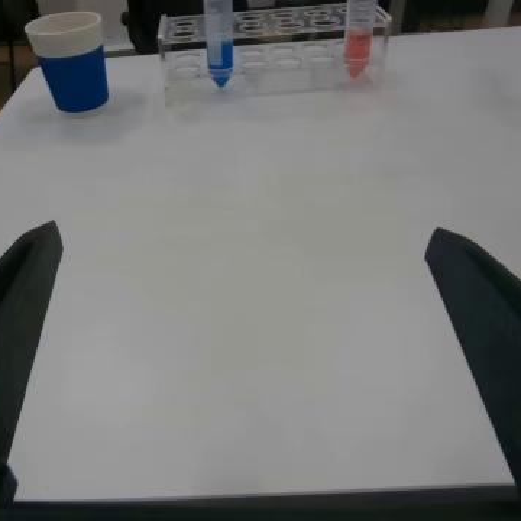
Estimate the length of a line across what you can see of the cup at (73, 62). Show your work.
Real size: about 6.7 cm
Opposite edges: (39, 66), (105, 59)
Size in pixels = sqrt((105 - 39)^2 + (66 - 59)^2) = 66 px
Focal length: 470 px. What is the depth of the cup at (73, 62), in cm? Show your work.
Distance from the camera = focal length * real size / size in pixels = 470 * 6.7 / 66 = 47.7 cm
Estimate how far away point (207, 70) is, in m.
0.528
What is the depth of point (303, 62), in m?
0.515
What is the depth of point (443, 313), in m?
0.279
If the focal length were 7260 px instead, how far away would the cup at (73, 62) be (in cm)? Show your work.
Distance from the camera = focal length * real size / size in pixels = 7260 * 6.7 / 66 = 737.0 cm
